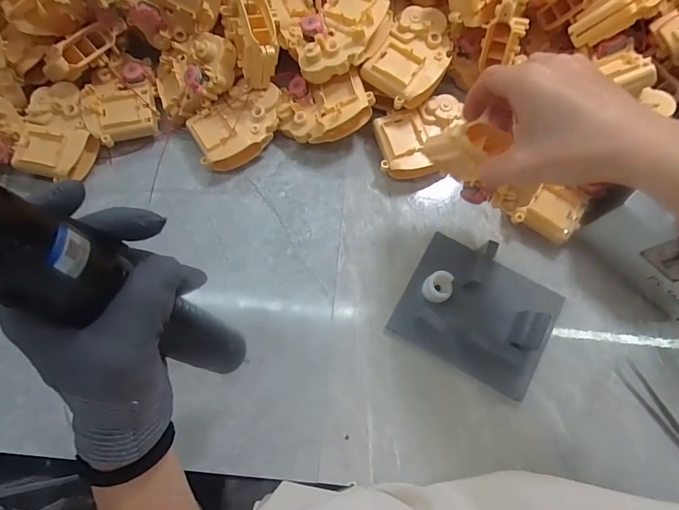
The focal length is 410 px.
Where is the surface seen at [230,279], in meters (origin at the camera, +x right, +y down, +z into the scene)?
(-0.108, 0.024, 0.406)

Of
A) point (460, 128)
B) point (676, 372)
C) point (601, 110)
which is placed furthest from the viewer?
point (676, 372)

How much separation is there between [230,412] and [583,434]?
1.049ft

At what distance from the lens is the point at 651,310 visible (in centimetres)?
39.9

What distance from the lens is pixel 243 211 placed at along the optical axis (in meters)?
0.42

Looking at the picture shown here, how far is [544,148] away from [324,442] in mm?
294

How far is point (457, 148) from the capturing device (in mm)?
303

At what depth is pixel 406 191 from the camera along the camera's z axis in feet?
1.42

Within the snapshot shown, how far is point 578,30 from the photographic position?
388 millimetres

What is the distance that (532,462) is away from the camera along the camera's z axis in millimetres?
363

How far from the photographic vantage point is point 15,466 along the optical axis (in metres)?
0.40

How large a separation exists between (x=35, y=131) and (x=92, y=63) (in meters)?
0.09

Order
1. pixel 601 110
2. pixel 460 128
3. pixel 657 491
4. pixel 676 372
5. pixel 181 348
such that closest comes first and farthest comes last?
1. pixel 601 110
2. pixel 181 348
3. pixel 460 128
4. pixel 657 491
5. pixel 676 372

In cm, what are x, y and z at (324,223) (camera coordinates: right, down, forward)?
(-1.6, -3.2, 42.0)

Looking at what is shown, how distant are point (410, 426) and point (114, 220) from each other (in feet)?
0.97

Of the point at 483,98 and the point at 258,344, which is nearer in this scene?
the point at 483,98

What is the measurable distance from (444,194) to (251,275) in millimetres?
215

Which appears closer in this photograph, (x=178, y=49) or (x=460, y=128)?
(x=460, y=128)

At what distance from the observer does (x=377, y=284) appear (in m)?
0.40

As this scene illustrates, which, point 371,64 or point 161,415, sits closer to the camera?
point 161,415

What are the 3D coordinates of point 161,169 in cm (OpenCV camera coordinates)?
(-18.6, -8.9, 42.9)

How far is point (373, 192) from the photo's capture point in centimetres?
43.2

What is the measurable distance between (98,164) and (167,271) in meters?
0.32
